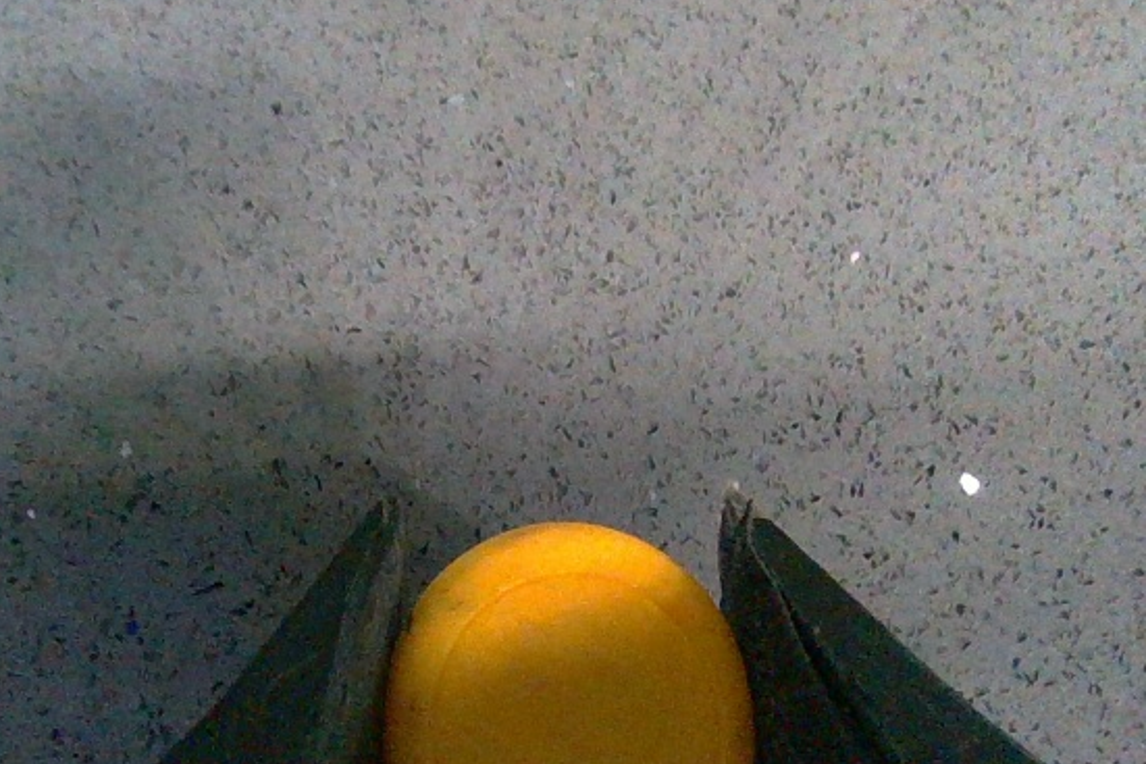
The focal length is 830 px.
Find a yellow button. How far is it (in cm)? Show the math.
Position in the image: (570, 692)
Edge pixels: (392, 679), (743, 679)
Size in pixels = 743 − 392 = 351 px
Actual size ≈ 3.4 cm
Distance from the camera = focal length × actual size / size in pixels = 830 × 3.4 / 351 = 8.0 cm
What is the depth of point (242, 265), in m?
0.191
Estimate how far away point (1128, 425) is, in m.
0.184
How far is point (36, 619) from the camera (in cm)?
15.6
